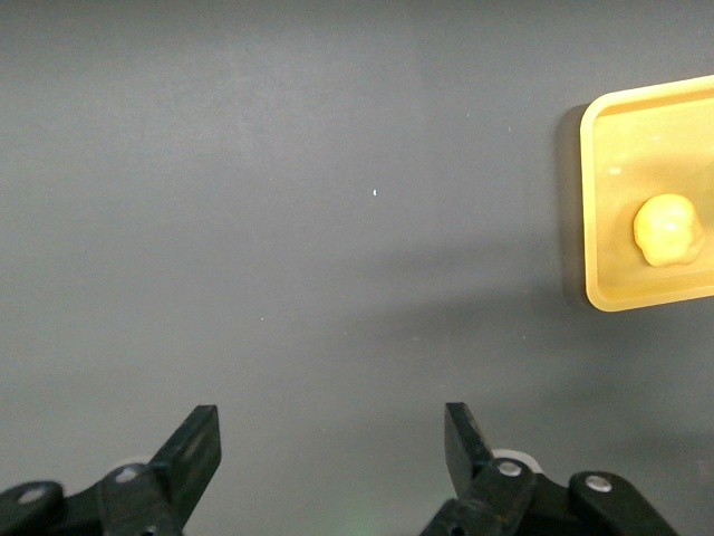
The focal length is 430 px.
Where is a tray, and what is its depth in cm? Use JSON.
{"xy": [608, 145], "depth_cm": 52.1}
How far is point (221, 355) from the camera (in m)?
0.58
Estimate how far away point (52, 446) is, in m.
0.61
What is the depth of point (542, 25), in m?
0.49
